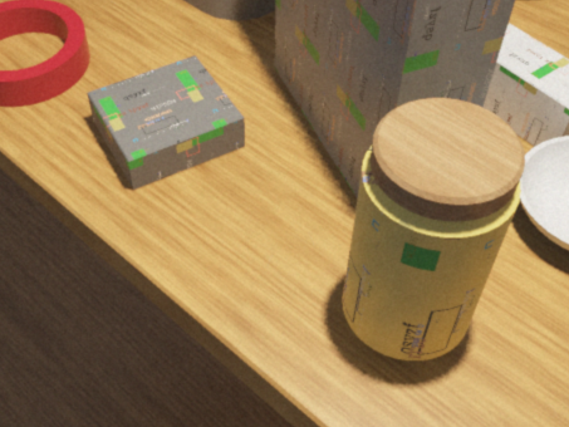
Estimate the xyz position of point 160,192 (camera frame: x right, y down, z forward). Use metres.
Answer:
(-0.080, -0.013, 0.480)

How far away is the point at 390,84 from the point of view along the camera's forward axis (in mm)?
391

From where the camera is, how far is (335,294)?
434mm

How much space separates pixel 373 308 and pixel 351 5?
0.162m

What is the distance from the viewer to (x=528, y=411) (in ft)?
1.288

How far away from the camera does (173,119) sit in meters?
0.483

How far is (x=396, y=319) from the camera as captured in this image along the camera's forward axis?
0.376 meters

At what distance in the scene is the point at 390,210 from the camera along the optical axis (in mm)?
327

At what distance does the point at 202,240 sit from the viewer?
0.456 metres

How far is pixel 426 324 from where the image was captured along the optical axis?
37.4cm

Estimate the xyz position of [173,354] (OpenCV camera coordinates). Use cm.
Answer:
(-21.5, 27.4, 144.4)

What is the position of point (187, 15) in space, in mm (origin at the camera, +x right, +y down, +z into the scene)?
(-79, -161, 602)

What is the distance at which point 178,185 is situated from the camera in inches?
19.06
